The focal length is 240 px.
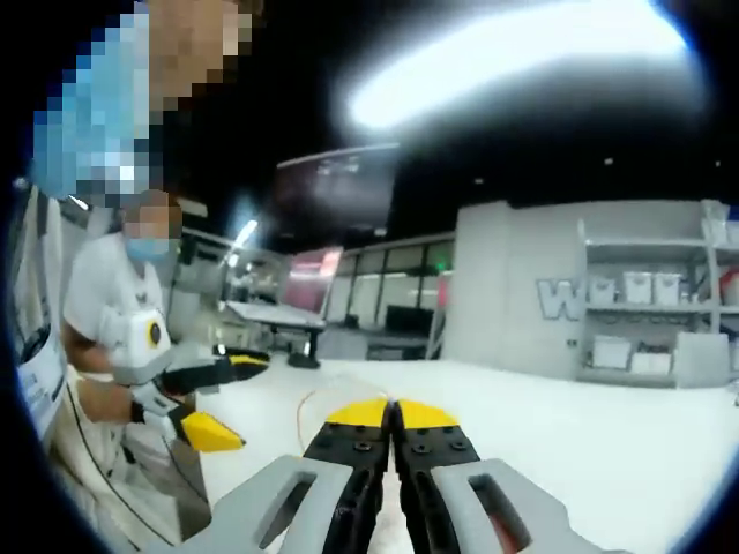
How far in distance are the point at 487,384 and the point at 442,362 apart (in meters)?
0.483

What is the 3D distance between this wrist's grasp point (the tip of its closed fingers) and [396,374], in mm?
703

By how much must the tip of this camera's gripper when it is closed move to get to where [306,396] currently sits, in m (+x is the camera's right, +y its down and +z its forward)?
(-0.158, 0.161, 0.298)

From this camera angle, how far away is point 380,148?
0.805 meters

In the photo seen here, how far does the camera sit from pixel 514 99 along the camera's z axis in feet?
6.005

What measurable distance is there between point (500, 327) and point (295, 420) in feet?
11.751

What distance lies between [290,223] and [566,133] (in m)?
3.473

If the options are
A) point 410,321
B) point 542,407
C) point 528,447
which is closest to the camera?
point 528,447

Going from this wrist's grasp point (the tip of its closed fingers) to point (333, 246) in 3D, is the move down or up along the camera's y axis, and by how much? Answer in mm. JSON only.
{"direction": "up", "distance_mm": 194}

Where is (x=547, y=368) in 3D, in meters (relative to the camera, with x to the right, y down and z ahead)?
(2.178, 1.097, 2.542)

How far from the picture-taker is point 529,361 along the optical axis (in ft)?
9.121

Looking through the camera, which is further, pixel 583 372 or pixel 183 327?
pixel 183 327

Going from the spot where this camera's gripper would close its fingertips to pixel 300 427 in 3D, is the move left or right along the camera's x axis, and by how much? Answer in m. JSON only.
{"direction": "left", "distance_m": 0.127}

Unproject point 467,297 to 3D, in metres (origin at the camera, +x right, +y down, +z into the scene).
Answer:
(1.386, 0.193, 3.830)

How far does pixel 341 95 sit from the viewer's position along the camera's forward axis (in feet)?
6.603

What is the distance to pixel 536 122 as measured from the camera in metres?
2.064

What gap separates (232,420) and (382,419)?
0.288 metres

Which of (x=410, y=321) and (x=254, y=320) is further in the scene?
(x=410, y=321)

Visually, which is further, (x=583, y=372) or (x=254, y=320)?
(x=583, y=372)

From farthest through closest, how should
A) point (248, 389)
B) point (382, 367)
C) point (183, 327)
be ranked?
point (183, 327)
point (382, 367)
point (248, 389)

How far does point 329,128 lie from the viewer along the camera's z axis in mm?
2530

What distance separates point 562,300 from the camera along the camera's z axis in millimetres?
2656

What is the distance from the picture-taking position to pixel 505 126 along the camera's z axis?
2.277 metres

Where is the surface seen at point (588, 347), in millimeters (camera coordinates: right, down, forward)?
(2623, 797, 2211)

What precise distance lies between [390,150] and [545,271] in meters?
3.268

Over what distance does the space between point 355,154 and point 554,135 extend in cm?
308.0

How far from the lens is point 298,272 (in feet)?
3.179
